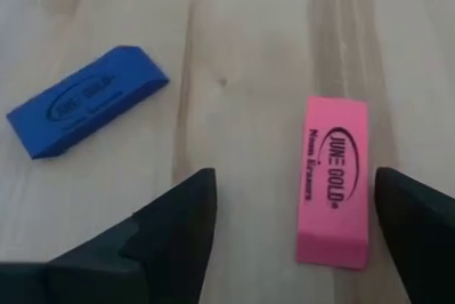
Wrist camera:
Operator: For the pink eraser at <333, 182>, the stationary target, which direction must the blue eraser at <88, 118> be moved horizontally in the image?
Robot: right
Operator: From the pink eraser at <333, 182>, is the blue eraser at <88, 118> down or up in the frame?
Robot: up
